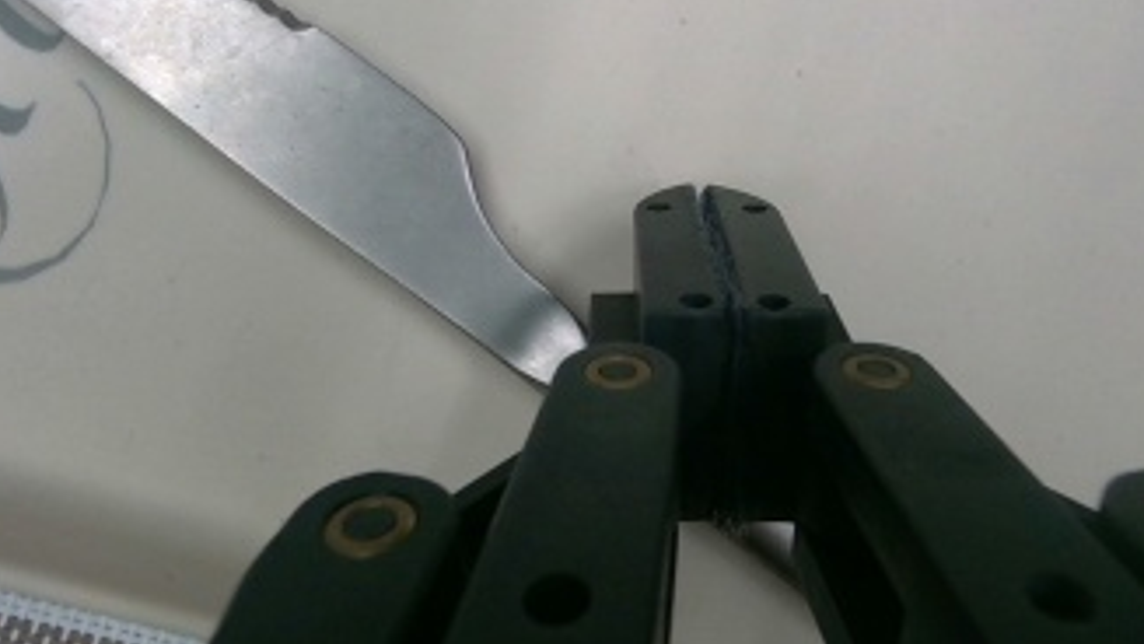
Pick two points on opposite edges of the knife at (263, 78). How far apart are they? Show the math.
True span ≈ 2.0 cm
Edge pixels: (214, 146), (303, 24)
Span in pixels = √((303 − 214)² + (146 − 24)²) = 151 px
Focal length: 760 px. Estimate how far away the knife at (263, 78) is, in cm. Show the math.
Depth = focal length × true span / span in pixels = 760 × 2.0 / 151 = 10.1 cm
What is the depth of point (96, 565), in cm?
9.9
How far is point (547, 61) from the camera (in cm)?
10.8
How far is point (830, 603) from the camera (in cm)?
7.5
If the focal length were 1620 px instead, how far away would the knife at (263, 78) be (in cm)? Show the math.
Depth = focal length × true span / span in pixels = 1620 × 2.0 / 151 = 21.5 cm
